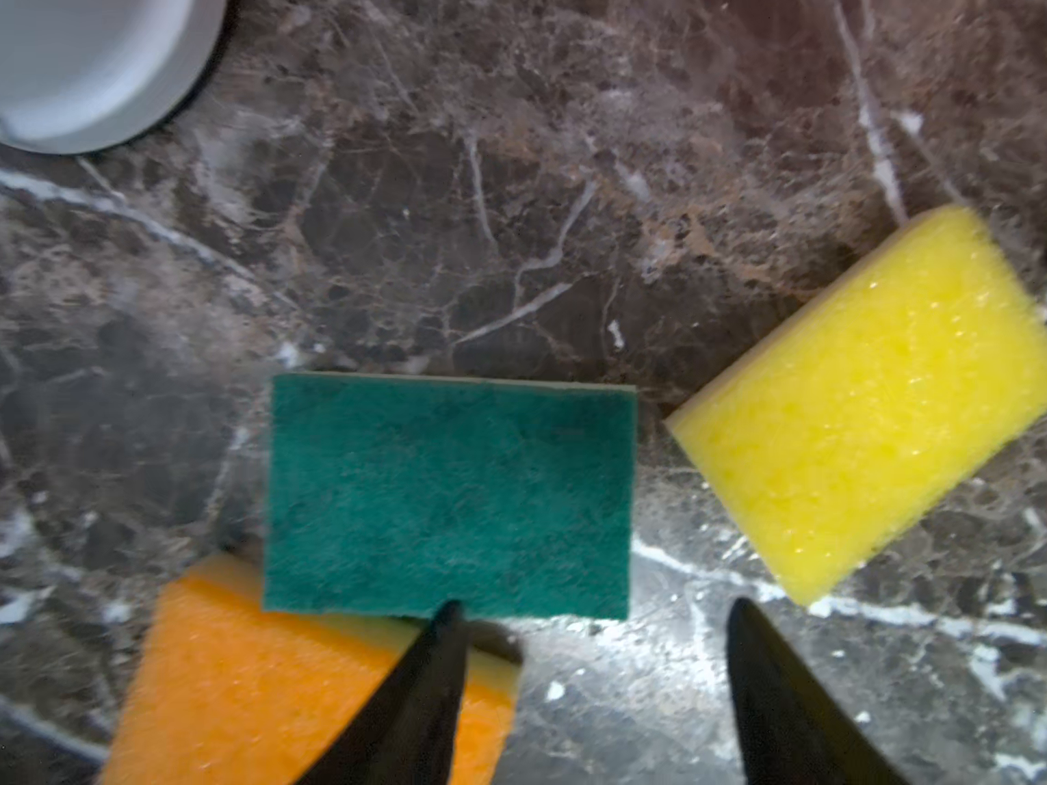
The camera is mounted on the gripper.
the yellow sponge seen at 918,364 broader than 10 cm -> no
How long is the yellow sponge seen at 918,364 from one end to the other? Tell me briefly. -> Looks like 11.4 cm.
